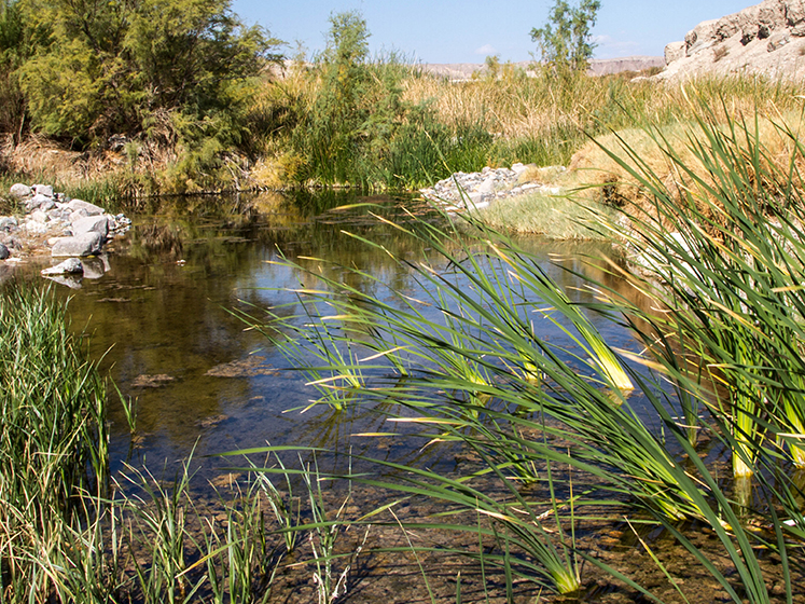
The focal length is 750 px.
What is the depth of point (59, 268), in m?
6.828
